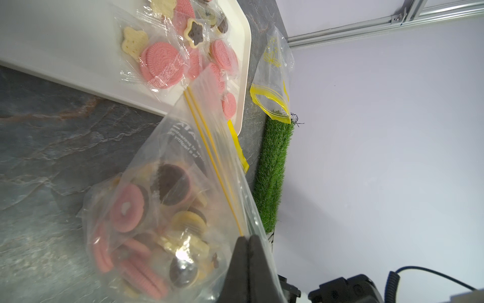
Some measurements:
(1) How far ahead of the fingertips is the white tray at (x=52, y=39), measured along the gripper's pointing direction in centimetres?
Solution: 8.6
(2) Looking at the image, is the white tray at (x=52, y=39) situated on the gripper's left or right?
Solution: left
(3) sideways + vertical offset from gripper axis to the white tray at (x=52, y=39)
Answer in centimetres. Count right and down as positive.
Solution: -14.4, -9.9
